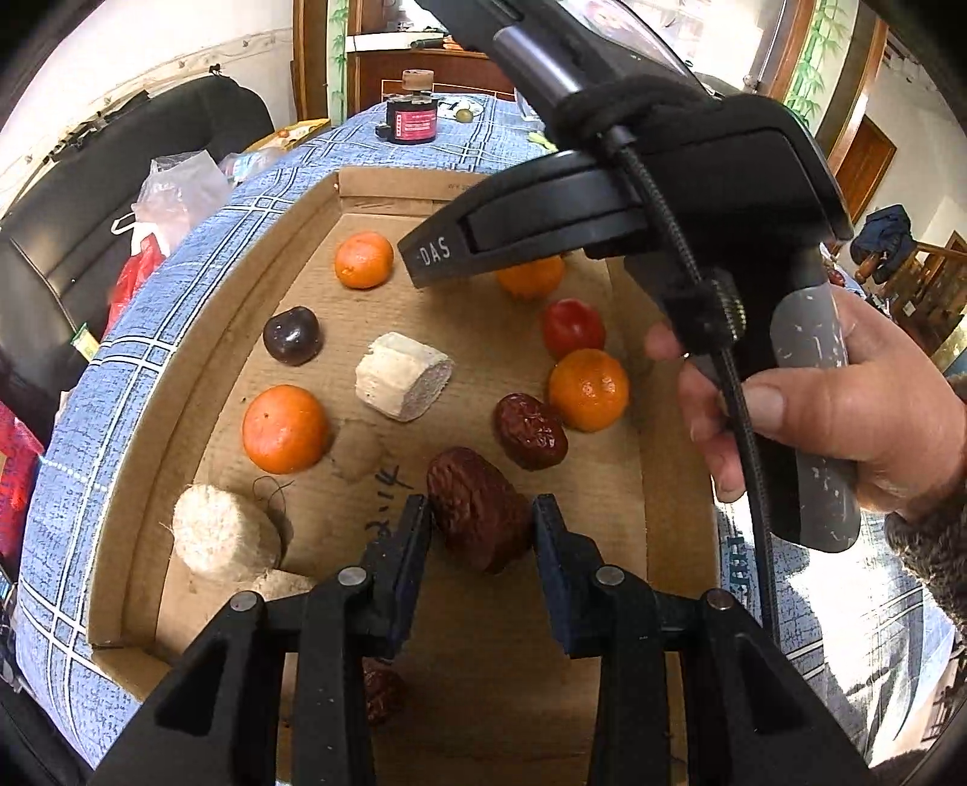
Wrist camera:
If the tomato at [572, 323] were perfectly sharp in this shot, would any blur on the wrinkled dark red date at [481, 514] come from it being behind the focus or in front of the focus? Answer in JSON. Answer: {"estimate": "in front of the focus"}
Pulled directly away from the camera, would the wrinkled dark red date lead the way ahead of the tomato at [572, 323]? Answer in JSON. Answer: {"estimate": "no"}
